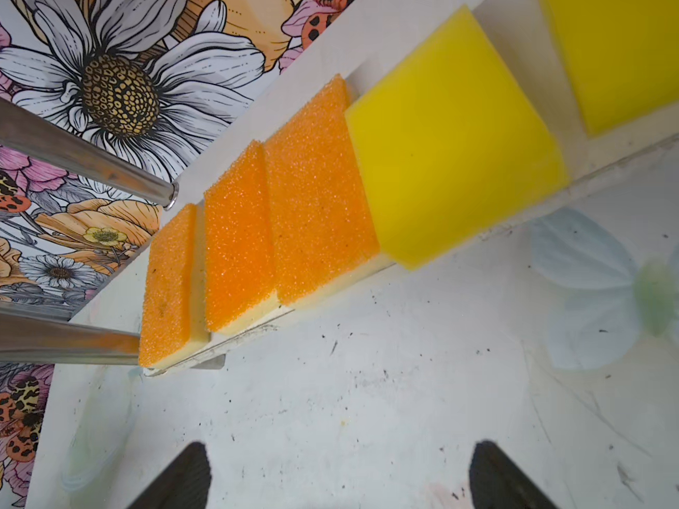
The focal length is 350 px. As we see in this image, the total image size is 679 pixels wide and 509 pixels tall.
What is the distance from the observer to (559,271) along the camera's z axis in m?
0.185

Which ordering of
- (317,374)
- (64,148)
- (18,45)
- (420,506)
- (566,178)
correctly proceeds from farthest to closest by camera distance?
(18,45) → (64,148) → (317,374) → (420,506) → (566,178)

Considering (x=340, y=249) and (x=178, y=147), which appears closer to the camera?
(x=340, y=249)

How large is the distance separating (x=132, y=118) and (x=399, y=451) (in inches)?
17.41

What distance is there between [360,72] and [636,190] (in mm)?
167

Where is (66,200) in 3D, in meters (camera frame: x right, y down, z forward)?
(-0.403, -0.074, 0.515)

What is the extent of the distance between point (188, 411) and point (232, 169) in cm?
25.4

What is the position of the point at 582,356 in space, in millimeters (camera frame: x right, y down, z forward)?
(118, 46, 169)

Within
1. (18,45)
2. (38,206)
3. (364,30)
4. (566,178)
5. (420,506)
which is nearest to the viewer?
(566,178)

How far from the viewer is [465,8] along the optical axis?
6.25 inches

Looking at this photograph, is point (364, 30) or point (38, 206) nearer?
point (364, 30)

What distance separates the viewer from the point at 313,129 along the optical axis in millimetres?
215

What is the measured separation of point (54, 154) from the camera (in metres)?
0.302

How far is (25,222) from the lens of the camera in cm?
54.2

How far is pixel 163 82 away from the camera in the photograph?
1.284ft

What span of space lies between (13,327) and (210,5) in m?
0.304

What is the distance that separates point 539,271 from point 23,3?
471 mm

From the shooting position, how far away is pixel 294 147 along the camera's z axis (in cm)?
22.2

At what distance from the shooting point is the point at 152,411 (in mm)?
420

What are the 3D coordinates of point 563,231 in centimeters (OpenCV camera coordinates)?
(12.1, -1.1, 18.9)

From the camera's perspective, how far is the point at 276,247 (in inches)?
8.06

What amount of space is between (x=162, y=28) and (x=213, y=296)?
275mm
